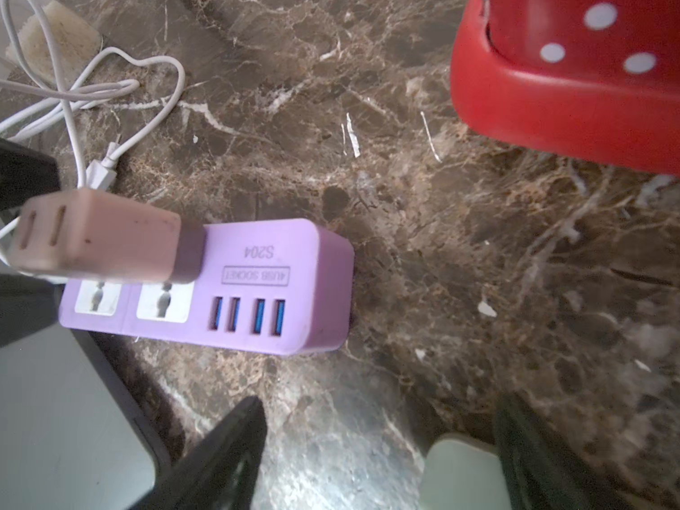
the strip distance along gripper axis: 0.043 meters
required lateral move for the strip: left
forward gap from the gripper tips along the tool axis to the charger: 0.024 meters
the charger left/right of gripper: left
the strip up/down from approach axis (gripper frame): up 0.013 meters
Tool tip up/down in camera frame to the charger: up
